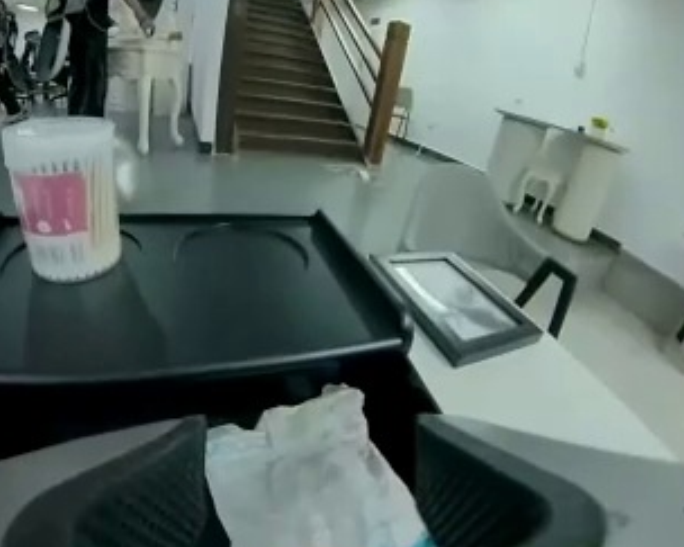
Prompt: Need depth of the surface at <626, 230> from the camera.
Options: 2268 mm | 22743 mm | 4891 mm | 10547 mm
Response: 2268 mm

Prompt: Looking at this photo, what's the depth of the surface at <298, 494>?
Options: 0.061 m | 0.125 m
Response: 0.125 m

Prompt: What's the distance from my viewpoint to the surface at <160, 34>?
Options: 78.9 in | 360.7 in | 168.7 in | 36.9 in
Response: 78.9 in

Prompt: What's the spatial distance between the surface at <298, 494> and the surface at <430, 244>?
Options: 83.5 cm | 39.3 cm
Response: 83.5 cm

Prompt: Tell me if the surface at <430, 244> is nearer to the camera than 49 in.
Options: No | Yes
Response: Yes

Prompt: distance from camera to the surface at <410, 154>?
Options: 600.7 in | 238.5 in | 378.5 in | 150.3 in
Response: 150.3 in

